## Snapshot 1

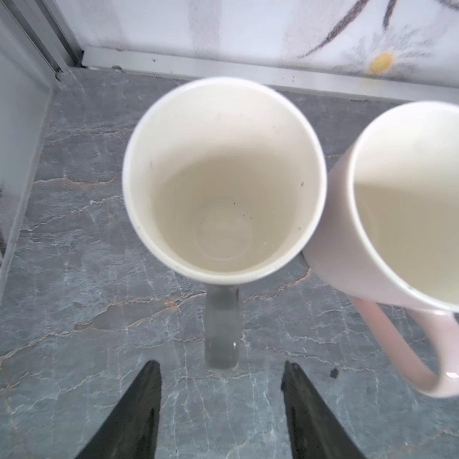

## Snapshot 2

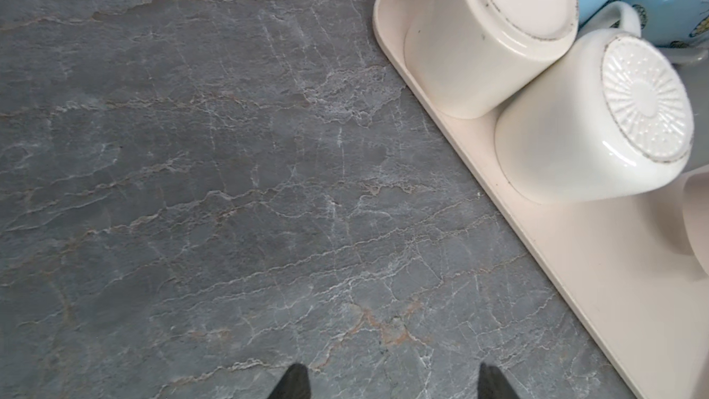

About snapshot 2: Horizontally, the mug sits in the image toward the right.
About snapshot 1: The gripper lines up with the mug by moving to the right.
